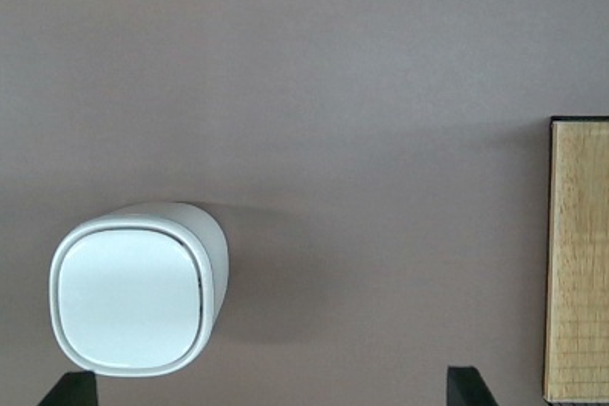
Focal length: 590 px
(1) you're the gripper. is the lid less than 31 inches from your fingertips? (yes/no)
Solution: Yes
